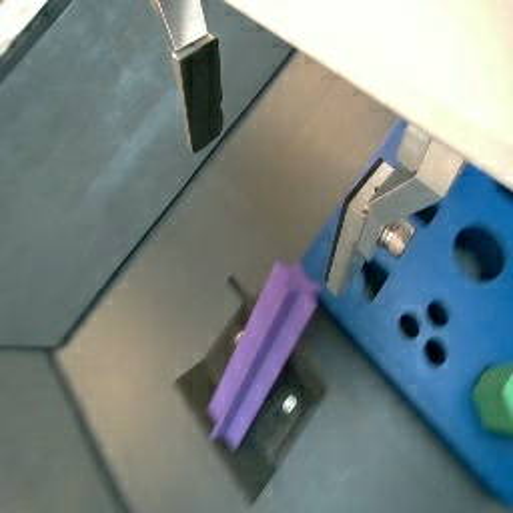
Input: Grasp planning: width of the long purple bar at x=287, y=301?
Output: 4.4 centimeters
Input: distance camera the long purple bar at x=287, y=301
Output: 24.6 centimeters
